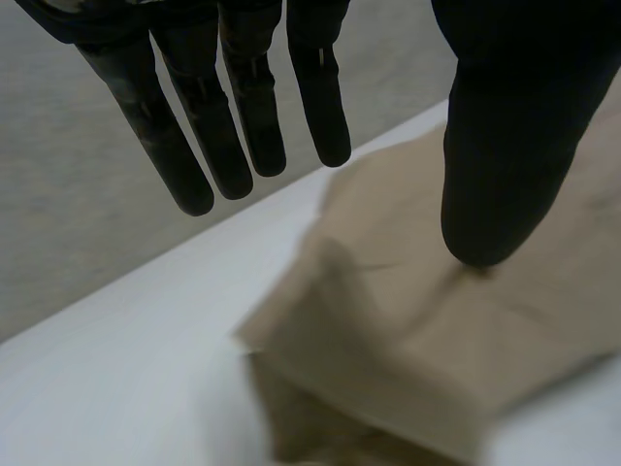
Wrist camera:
**Question:** Is the camera closer to point column 20, row 200 than to point column 276, row 59? Reply YES or NO.
**Answer:** YES

**Question:** How far from the camera would you say point column 25, row 305 is, in mm? A rough figure will do.
**Answer:** 618

**Question:** Need depth of point column 66, row 288 from the camera. [mm] A rough figure will do.
**Answer:** 641

**Question:** which of point column 408, row 113 and point column 59, row 184 does the camera see from farther away
**Answer:** point column 408, row 113

